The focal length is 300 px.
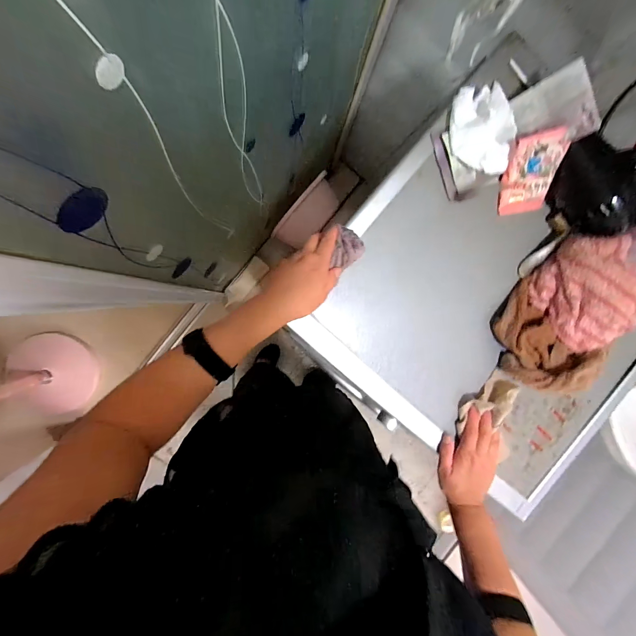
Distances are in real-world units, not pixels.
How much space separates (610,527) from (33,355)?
1955 millimetres

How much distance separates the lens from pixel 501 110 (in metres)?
0.42

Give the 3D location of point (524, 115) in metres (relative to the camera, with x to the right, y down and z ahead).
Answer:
(0.294, -0.287, 0.421)

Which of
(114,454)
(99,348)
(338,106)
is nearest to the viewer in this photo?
(114,454)

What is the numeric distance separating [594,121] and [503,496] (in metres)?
0.59

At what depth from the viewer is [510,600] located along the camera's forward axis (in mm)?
378

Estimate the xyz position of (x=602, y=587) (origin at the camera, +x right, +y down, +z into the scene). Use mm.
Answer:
(820, 776, 851)

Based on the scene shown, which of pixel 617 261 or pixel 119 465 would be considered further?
pixel 617 261

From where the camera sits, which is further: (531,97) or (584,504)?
(584,504)

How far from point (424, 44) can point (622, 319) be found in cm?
81.0

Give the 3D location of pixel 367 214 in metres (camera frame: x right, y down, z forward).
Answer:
(0.071, -0.147, 0.422)

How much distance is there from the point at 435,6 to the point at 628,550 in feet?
4.94

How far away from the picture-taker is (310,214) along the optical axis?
1197 mm

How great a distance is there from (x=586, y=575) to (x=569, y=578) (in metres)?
0.05

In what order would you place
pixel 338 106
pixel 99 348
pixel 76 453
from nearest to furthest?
pixel 76 453, pixel 338 106, pixel 99 348

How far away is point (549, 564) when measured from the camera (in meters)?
0.94

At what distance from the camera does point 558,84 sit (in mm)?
391

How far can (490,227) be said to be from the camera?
0.47 metres

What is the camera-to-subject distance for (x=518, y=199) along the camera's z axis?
44.4cm

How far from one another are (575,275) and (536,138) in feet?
0.66

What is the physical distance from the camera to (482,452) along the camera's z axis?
0.46 meters

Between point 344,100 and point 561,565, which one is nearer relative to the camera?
point 344,100

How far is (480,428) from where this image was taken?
0.47 metres
